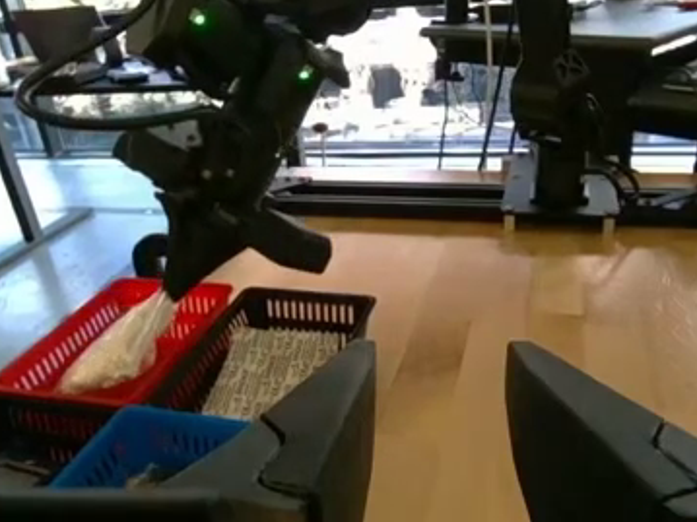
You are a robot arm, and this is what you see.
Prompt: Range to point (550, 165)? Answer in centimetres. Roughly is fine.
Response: 68 centimetres

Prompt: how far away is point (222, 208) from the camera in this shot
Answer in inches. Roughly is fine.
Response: 18 inches

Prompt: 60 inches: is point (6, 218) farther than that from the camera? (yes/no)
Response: Yes

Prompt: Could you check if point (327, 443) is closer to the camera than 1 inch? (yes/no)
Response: No

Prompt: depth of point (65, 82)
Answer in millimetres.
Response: 2042 millimetres

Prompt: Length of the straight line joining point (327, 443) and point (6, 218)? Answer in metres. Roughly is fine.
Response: 3.58 metres

